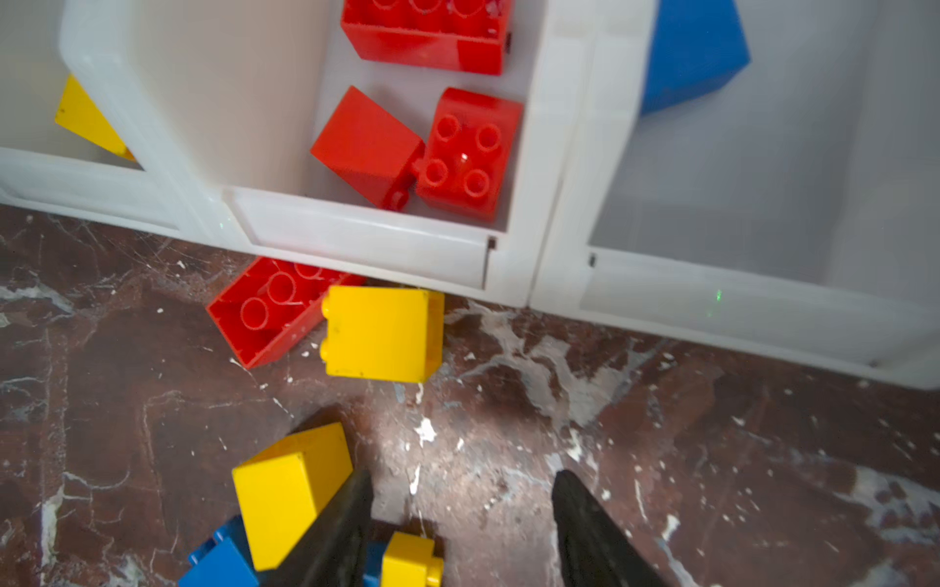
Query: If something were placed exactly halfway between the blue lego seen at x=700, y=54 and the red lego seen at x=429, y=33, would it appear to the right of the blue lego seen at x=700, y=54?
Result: no
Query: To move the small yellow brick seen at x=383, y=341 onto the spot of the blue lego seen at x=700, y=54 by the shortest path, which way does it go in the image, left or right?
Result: right
